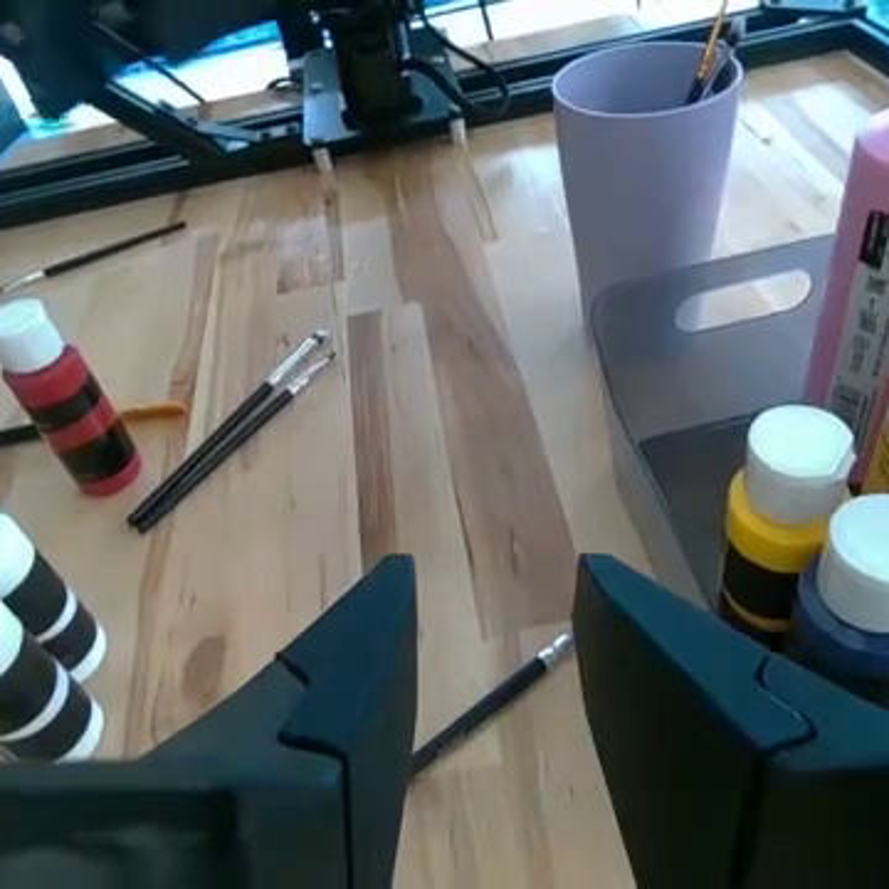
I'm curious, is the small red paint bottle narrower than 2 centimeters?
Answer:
no
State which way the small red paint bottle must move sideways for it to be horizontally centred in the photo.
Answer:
right
